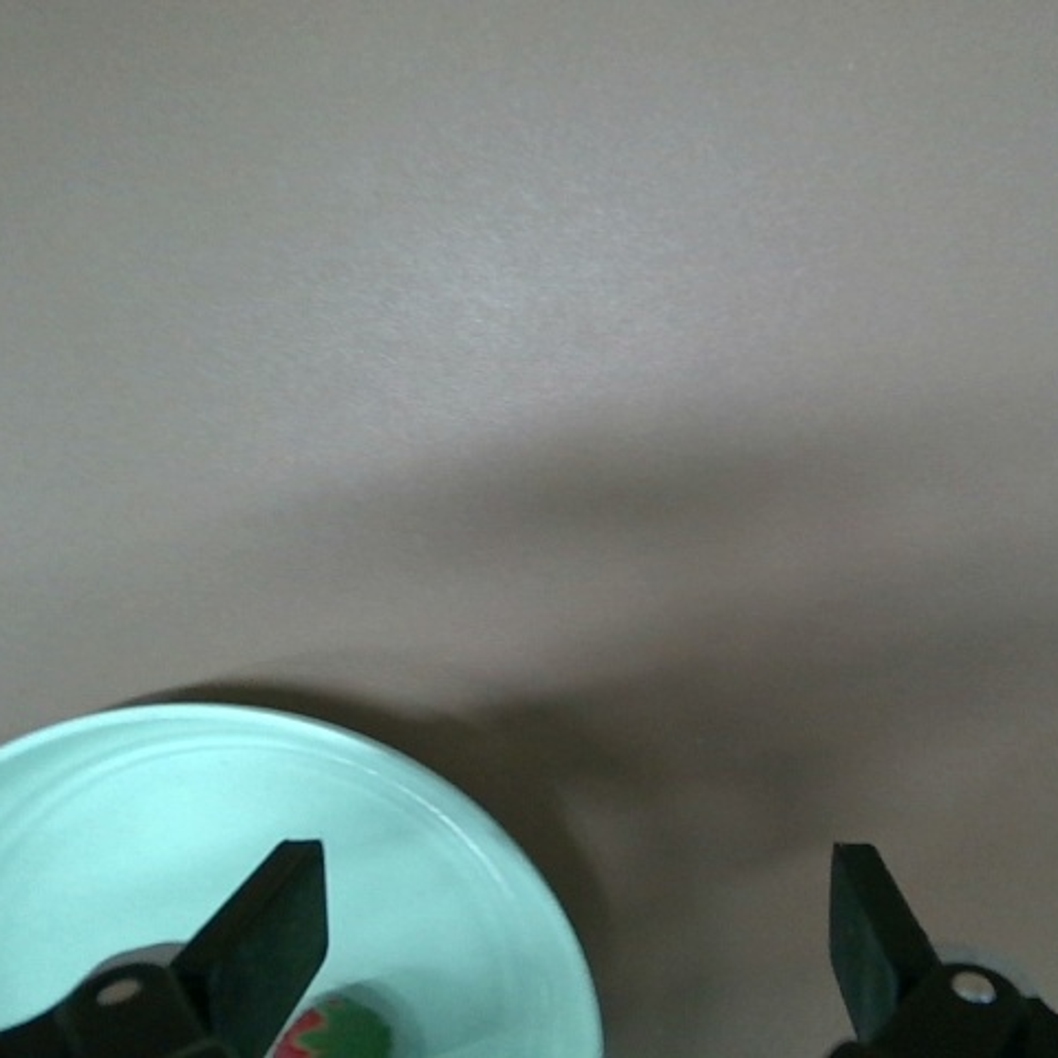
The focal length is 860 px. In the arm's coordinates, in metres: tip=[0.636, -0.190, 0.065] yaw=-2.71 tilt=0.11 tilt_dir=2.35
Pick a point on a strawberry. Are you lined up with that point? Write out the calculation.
Strawberry: pixel (336, 1026)
Where the gripper would land: (587, 713)
Offset right in the image ≈ -0.070 m
Offset up in the image ≈ -0.080 m
Image right, in the arm's axes = (cos(yaw), sin(yaw)) = (cos(-2.71), sin(-2.71)) = (-0.908, -0.418)
Image up, in the arm's axes = (-sin(yaw), cos(yaw)) = (0.418, -0.908)
Move = offset right × image right + offset up × image up = -0.070 × (-0.908, -0.418) + (-0.080) × (0.418, -0.908) = (0.030, 0.102) m
Target = tip + move = (0.636, -0.190) + (0.030, 0.102) = (0.666, -0.088) m
Distance to move = √(0.030² + 0.102²) = 0.106 m
Lined up (within 0.02 m)? 0.106 ≥ 0.02, so no
